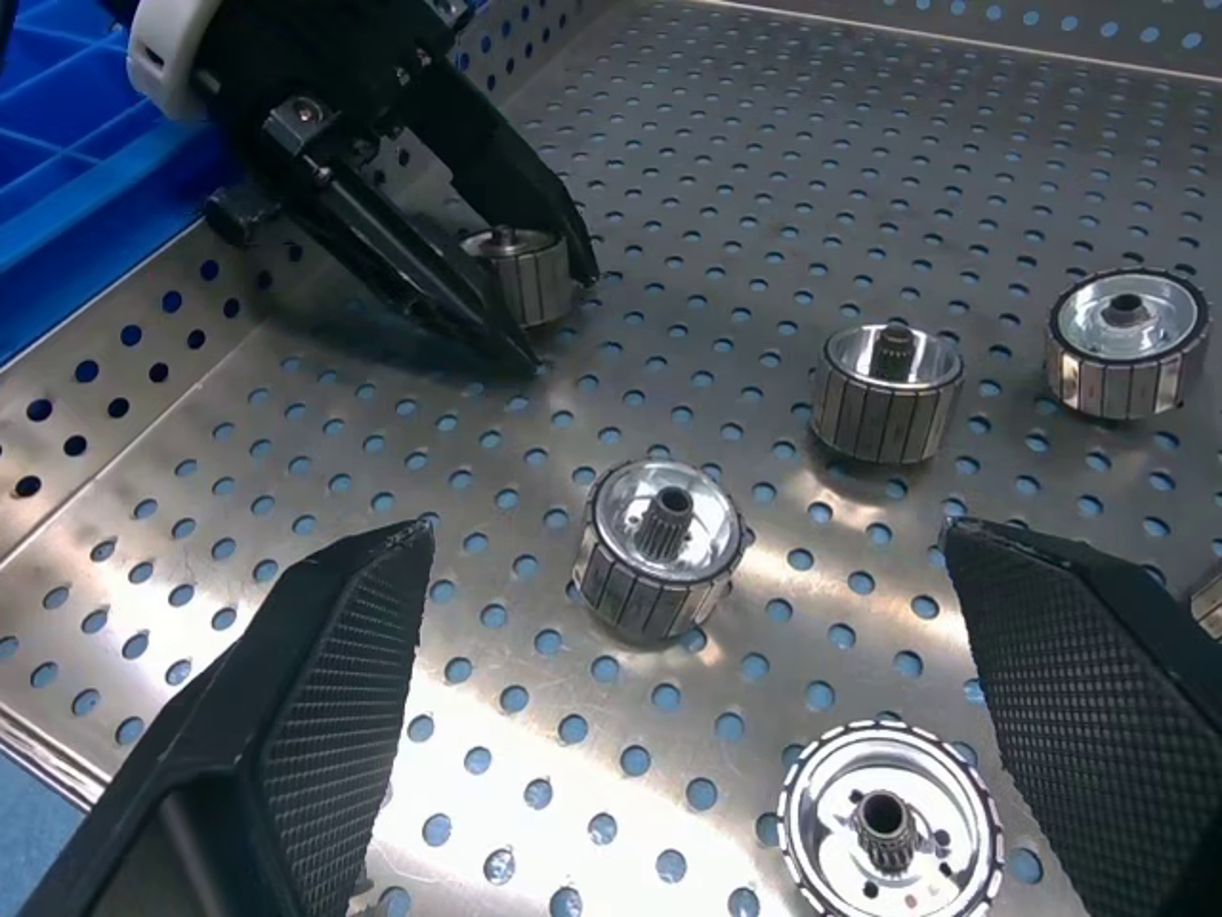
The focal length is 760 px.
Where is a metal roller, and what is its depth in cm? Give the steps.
Location: (888, 381)
Endpoints: (861, 460), (906, 325)
Apparent size = √((906 − 861)² + (460 − 325)²) = 142 px
Physical size ≈ 3.8 cm
Distance = focal length × physical size / apparent size = 760 × 3.8 / 142 = 20.3 cm
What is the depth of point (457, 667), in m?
0.190
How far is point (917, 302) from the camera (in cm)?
25.8
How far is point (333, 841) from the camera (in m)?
0.069
